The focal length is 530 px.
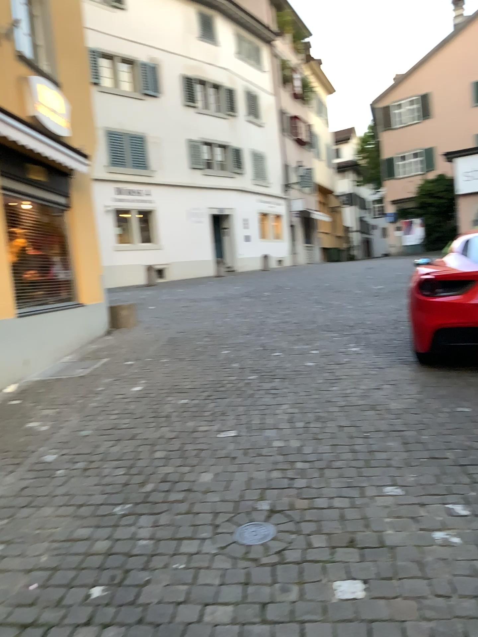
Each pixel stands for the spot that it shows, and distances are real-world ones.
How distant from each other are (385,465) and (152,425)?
1.80 m

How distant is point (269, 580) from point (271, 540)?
0.28m

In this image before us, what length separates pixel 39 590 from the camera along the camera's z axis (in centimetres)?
216

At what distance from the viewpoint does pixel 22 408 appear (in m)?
4.74

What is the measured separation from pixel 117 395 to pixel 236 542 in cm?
274

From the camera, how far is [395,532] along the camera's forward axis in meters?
2.33

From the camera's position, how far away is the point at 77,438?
3.90 metres

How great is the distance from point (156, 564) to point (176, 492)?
2.13ft

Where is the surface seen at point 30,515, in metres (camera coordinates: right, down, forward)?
(-1.10, 1.08, 2.82)

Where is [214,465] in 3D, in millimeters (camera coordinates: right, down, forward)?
(-144, 932, 3223)

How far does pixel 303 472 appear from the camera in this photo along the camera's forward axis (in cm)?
301

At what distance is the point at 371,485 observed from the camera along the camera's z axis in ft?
9.12

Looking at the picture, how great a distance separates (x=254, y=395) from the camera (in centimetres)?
454

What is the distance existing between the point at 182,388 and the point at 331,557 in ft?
9.57

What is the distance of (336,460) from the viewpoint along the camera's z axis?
3127mm

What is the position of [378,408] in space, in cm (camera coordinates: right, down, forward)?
(104, 71, 394)

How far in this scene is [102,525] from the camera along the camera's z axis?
2645 millimetres
